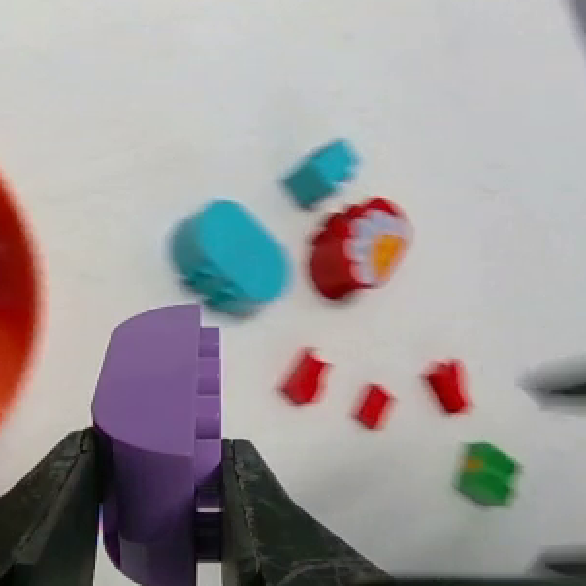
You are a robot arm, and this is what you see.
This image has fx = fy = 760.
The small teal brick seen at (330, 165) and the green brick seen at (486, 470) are 22 centimetres apart.
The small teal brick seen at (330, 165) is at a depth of 44 centimetres.
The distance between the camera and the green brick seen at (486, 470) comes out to 48 centimetres.
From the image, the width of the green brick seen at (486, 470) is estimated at 4 centimetres.
